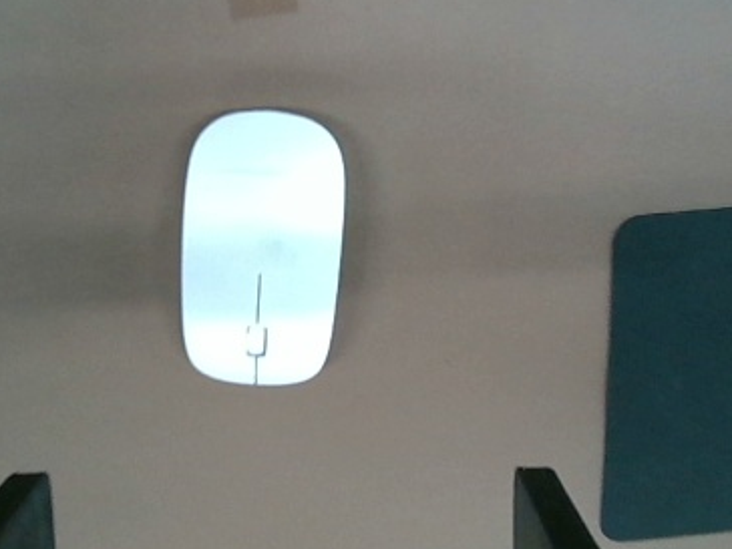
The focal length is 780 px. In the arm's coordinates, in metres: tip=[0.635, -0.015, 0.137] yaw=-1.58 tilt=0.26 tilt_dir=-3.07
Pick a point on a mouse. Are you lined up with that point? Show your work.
Mouse: pixel (264, 192)
Spot straight below the gripper: (299, 237)
Gap right in the image ≈ -0.012 m
Gap up in the image ≈ 0.017 m
Image right, in the arm's axes = (cos(yaw), sin(yaw)) = (cos(-1.58), sin(-1.58)) = (-0.009, -1.000)
Image up, in the arm's axes = (-sin(yaw), cos(yaw)) = (1.000, -0.009)
Move = gap right × image right + gap up × image up = -0.012 × (-0.009, -1.000) + 0.017 × (1.000, -0.009) = (0.017, 0.012) m
Target = tip + move = (0.635, -0.015) + (0.017, 0.012) = (0.652, -0.003) m
Distance to move = √(0.017² + 0.012²) = 0.021 m
Lined up (within 0.02 m)? 0.021 ≥ 0.02, so no
